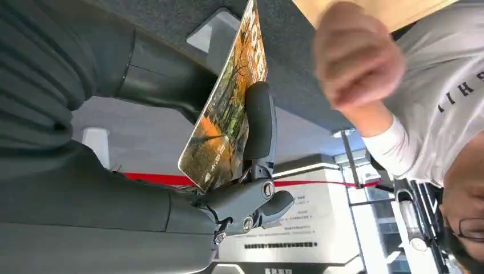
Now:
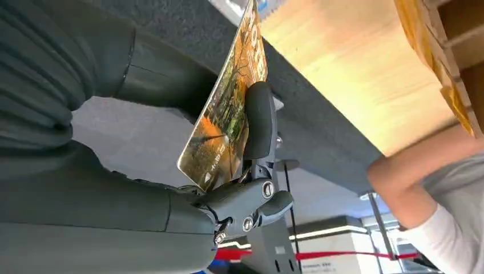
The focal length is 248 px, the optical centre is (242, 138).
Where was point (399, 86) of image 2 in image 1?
out of view
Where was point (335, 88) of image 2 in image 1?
out of view
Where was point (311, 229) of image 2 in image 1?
[289, 167]
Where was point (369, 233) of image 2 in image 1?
[341, 169]
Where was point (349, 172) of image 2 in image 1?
[323, 110]
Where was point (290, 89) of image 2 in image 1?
[262, 15]
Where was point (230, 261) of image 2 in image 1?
hidden
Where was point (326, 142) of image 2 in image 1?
[301, 77]
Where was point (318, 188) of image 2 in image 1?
[294, 127]
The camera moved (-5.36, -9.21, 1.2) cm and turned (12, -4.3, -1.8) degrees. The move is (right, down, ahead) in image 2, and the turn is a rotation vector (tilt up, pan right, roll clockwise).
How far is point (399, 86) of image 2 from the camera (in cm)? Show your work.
Match in image 1: out of view, so can't triangulate
Estimated depth ≈ 32.9 cm
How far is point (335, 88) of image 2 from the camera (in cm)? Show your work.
Match in image 1: out of view, so can't triangulate
Estimated depth ≈ 31.8 cm
